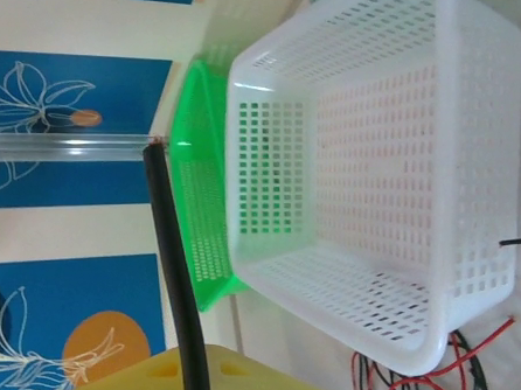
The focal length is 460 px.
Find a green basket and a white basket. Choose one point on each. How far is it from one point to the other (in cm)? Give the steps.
Green basket: pixel (196, 145), depth ≈ 90.4 cm
White basket: pixel (373, 129), depth ≈ 45.5 cm
Difference in the image plane ≈ 17.6 cm
Depth difference = 90.4 − 45.5 = 44.9 cm
Straight-line distance = √(difference in the image plane² + depth difference²) = √(17.6² + 44.9²) = 48.2 cm
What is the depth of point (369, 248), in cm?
46.6
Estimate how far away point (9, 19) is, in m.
0.63
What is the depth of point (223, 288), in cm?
64.0
